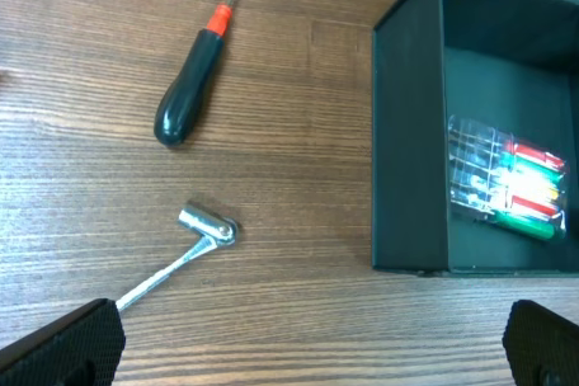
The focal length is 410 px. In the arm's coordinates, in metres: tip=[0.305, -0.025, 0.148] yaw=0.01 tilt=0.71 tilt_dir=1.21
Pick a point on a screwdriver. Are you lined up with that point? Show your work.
Screwdriver: pixel (182, 103)
Where the gripper would land if lowered vertically: (233, 280)
Gap right in the image ≈ -0.036 m
Gap up in the image ≈ 0.100 m
Image right, in the arm's axes = (cos(yaw), sin(yaw)) = (cos(0.01), sin(0.01)) = (1.000, 0.010)
Image up, in the arm's axes = (-sin(yaw), cos(yaw)) = (-0.010, 1.000)
Move = gap right × image right + gap up × image up = -0.036 × (1.000, 0.010) + 0.100 × (-0.010, 1.000) = (-0.037, 0.100) m
Target = tip + move = (0.305, -0.025) + (-0.037, 0.100) = (0.268, 0.075) m
Distance to move = √((-0.037)² + 0.100²) = 0.107 m
Lined up (within 0.02 m)? 0.107 ≥ 0.02, so no
